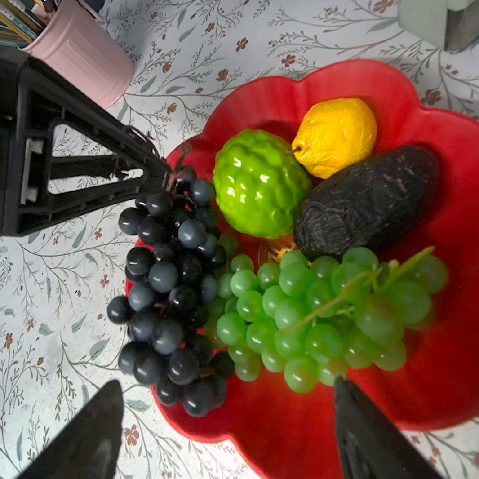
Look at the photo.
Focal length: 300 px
Query: Suppose someone exchanges the positions of the lime-green knobbly ball and the small yellow fruit at 334,140; where would the lime-green knobbly ball sit relative to the small yellow fruit at 334,140 in the photo, left or right?
A. right
B. left
Result: A.
Query: If we keep only the pixel columns to the right of the lime-green knobbly ball's center, is the small yellow fruit at 334,140's center kept?
A. no
B. yes
Result: B.
Query: From the viewpoint of someone looking back toward the camera, is the fruit bowl at 457,373 on their left or right?
A. right
B. left
Result: B.
